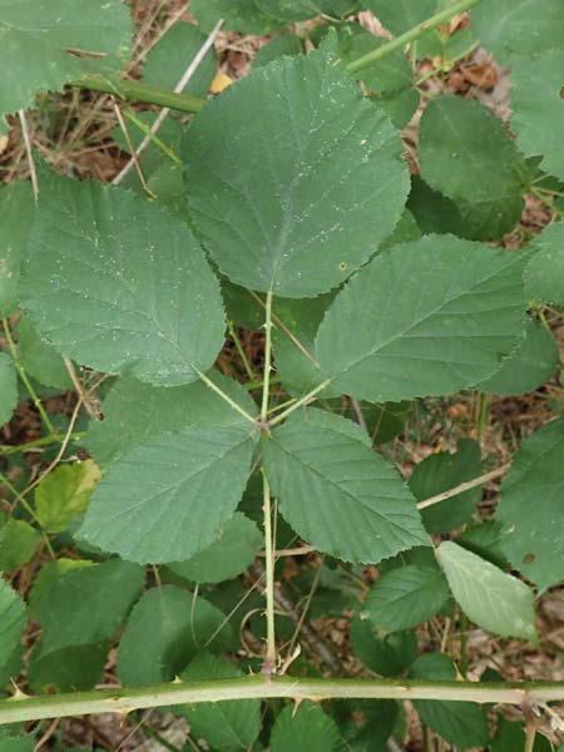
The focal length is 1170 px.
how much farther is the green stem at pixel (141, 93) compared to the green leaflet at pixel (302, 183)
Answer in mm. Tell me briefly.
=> My estimate is 106 mm.
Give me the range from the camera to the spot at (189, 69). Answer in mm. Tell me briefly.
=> Looks like 527 mm.
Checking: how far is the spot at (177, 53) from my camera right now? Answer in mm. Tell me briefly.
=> I'd say 533 mm.
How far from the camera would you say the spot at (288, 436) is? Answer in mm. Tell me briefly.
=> 367 mm from the camera.
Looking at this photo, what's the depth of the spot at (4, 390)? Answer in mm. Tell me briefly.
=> Close to 474 mm.
